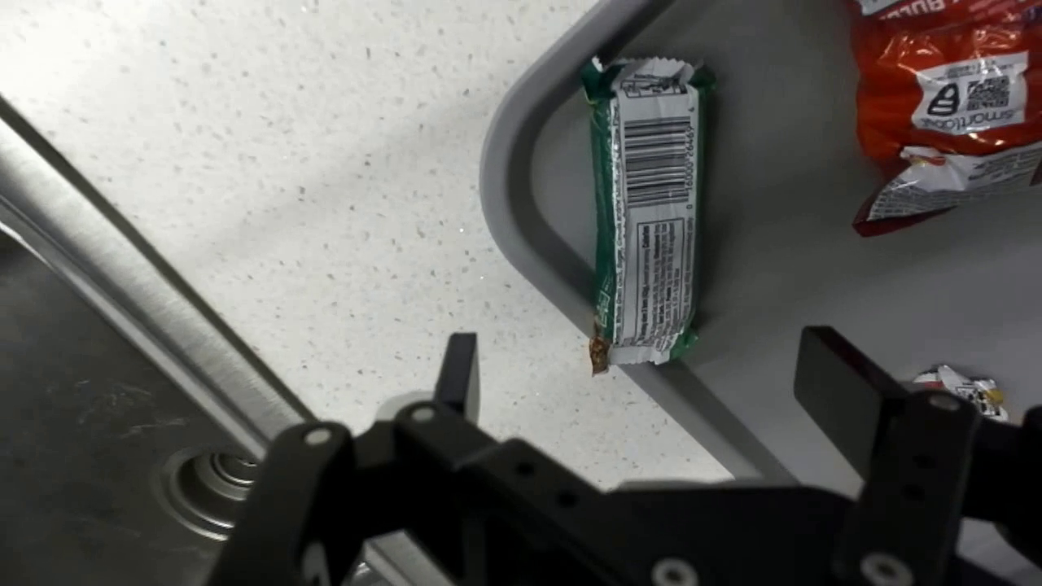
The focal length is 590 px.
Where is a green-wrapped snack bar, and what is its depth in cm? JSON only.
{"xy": [645, 92], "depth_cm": 21.3}
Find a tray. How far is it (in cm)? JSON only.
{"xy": [928, 291], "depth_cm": 27.8}
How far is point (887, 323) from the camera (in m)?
0.286
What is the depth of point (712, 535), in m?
0.084
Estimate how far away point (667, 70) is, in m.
0.215
